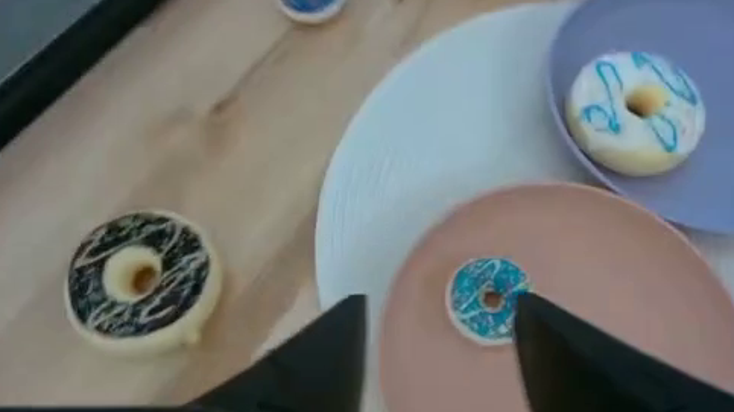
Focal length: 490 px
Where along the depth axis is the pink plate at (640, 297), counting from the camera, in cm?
Looks like 26.4cm.
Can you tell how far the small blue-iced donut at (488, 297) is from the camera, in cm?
The camera is 25.6cm from the small blue-iced donut at (488, 297).
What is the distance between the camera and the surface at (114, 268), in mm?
Roughly 266mm from the viewpoint.
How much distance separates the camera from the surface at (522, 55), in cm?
The depth is 34.1cm.
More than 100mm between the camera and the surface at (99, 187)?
yes
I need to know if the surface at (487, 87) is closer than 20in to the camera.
yes
